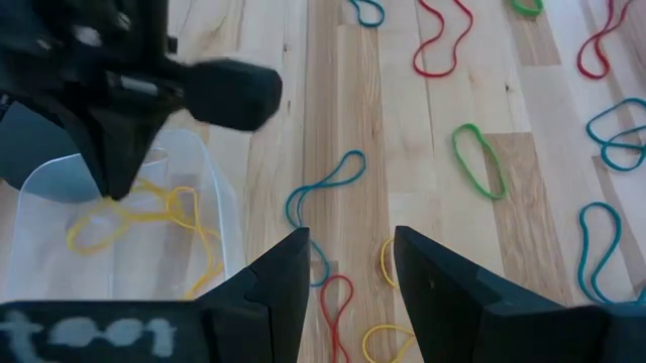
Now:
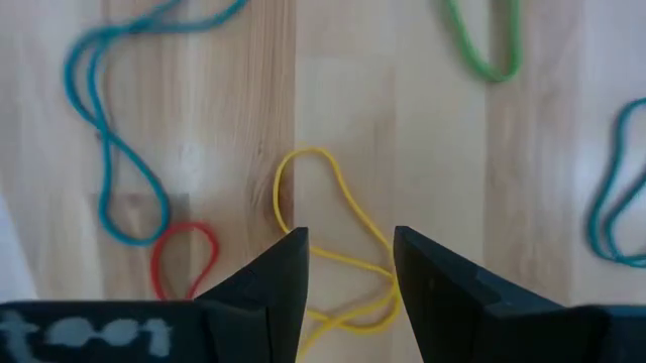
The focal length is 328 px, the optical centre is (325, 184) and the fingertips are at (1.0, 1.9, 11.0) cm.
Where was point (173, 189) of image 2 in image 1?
[330, 258]
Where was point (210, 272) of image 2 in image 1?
[349, 303]
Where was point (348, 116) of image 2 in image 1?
[417, 221]
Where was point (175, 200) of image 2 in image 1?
[331, 263]
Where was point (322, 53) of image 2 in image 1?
[401, 191]
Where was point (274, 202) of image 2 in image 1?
[382, 265]
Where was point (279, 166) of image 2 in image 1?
[383, 247]
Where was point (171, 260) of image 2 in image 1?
[329, 295]
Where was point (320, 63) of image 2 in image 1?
[401, 195]
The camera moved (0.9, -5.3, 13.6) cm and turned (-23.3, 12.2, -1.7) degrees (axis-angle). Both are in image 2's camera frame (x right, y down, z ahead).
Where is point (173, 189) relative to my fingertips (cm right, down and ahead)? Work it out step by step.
Same point in image 1: (330, 258)
Lens distortion: small
Without the rotation = (330, 258) rotated by (23.3, -12.2, 1.7) degrees = (258, 121)
Disparity in x = 258 - 173 = 85 px
Pixels from centre = 258 - 325 = -67 px
Depth = (focal length * move right - pixels from centre * move ahead) / disparity = (328 * 0.9 - (-67) * 13.6) / 85 = (295.2 - (-911.2)) / 85 = 1206.4 / 85 = 14.2 cm
Right of the camera = (x - centre x) * depth / focal length = (173 - 325) * 14.2 / 328 = -6.6 cm
Down from the camera = (y - centre y) * depth / focal length = (189 - 184) * 14.2 / 328 = 0.2 cm
Offset = (right, down, depth) - fingertips = (-6.6, 0.2, 14.2) - (1.0, 1.9, 11.0) = (-7.6, -1.7, 3.2) cm
Between the fingers? no
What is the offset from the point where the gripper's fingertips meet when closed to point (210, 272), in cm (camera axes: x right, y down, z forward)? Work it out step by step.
Same point in image 1: (349, 303)
Lens distortion: small
Without the rotation = (349, 303) rotated by (23.3, -12.2, 1.7) degrees = (277, 164)
Disparity in y = 164 - 272 = -108 px
Pixels from centre = 164 - 184 = -20 px
Depth = (focal length * move down - pixels from centre * move ahead) / disparity = (328 * (-5.3) - (-20) * 13.6) / (-108) = (-1738.4 - (-272)) / (-108) = -1466.4 / (-108) = 13.6 cm
Right of the camera = (x - centre x) * depth / focal length = (210 - 325) * 13.6 / 328 = -4.8 cm
Down from the camera = (y - centre y) * depth / focal length = (272 - 184) * 13.6 / 328 = 3.6 cm
Offset = (right, down, depth) - fingertips = (-4.8, 3.6, 13.6) - (1.0, 1.9, 11.0) = (-5.8, 1.7, 2.6) cm
Between the fingers? no
